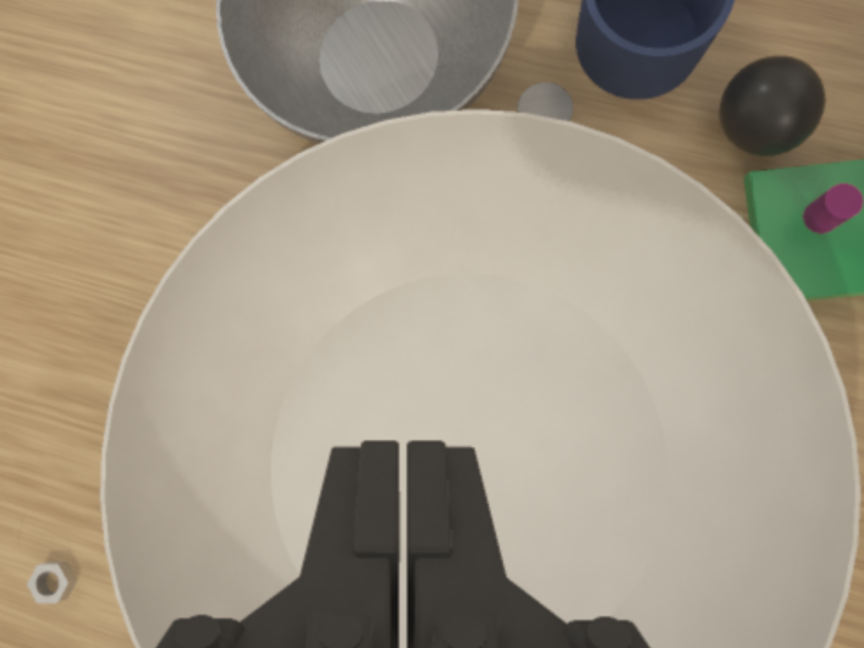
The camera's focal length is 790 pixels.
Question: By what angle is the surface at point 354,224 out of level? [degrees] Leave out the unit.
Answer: 52

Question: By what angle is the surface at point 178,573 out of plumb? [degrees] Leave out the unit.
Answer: 28

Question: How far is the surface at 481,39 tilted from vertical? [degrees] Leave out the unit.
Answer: 41

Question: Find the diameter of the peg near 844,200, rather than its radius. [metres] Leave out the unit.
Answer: 0.014

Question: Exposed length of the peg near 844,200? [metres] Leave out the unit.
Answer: 0.021

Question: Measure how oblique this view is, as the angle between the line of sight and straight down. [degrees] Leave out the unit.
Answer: 10

